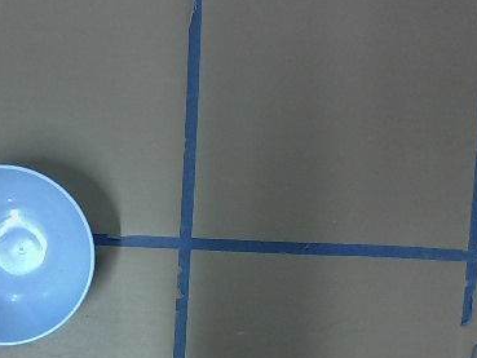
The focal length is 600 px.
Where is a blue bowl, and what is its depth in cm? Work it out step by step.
Location: (0, 244)
Endpoints: (2, 166), (2, 344)
Size in pixels = 344 - 166 = 178 px
Real size ≈ 13.6 cm
Depth = focal length * real size / size in pixels = 600 * 13.6 / 178 = 45.8 cm
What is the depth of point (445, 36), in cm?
48.9
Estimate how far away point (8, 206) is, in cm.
48.9
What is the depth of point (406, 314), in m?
0.51
